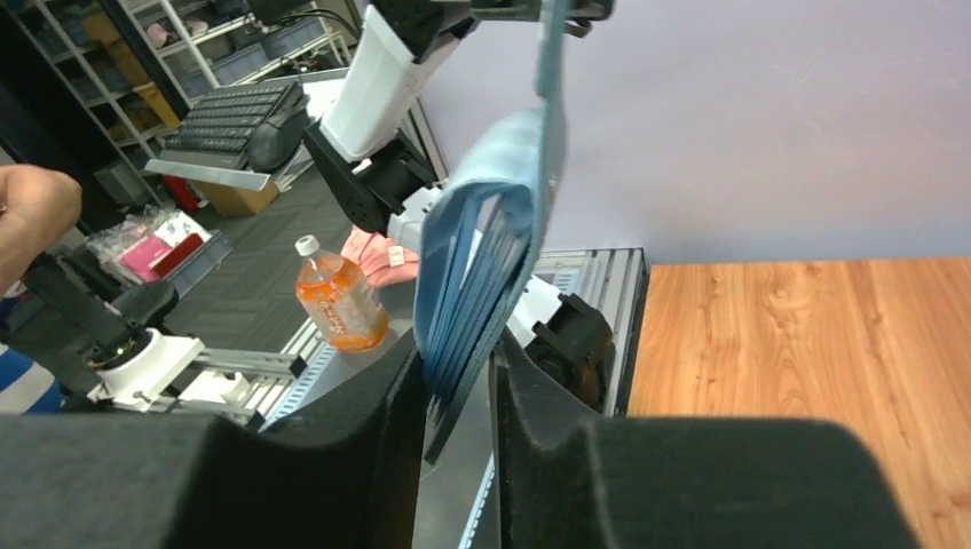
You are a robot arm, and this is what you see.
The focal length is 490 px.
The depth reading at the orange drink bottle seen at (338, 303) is 72.7 centimetres.
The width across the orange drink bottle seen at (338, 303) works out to 10.4 centimetres.
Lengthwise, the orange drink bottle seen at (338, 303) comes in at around 20.5 centimetres.
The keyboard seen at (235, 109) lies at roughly 69.2 centimetres from the camera.
